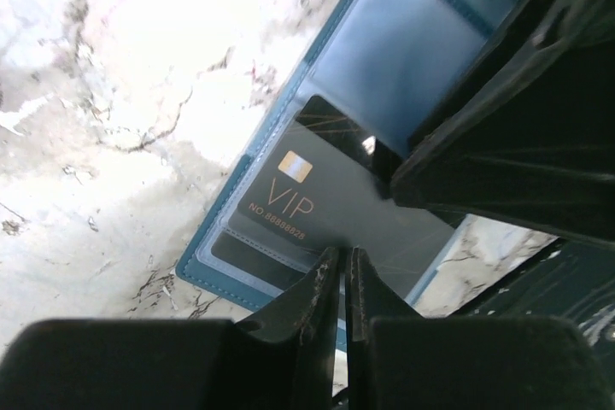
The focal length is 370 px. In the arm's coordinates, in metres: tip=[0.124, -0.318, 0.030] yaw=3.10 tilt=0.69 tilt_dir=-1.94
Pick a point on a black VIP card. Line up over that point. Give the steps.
Black VIP card: pixel (340, 201)
Spot straight below the gripper: (338, 244)
Gap right in the image ≈ 0.001 m
Gap up in the image ≈ 0.020 m
Image right, in the arm's axes = (cos(yaw), sin(yaw)) = (cos(3.10), sin(3.10)) = (-0.999, 0.042)
Image up, in the arm's axes = (-sin(yaw), cos(yaw)) = (-0.042, -0.999)
Move = gap right × image right + gap up × image up = 0.001 × (-0.999, 0.042) + 0.020 × (-0.042, -0.999) = (-0.002, -0.020) m
New position = tip + move = (0.124, -0.318) + (-0.002, -0.020) = (0.122, -0.338) m
Distance to move = √((-0.002)² + (-0.020)²) = 0.02010 m
Already lined up (within 0.02 m)? 0.02010 ≥ 0.02, so no
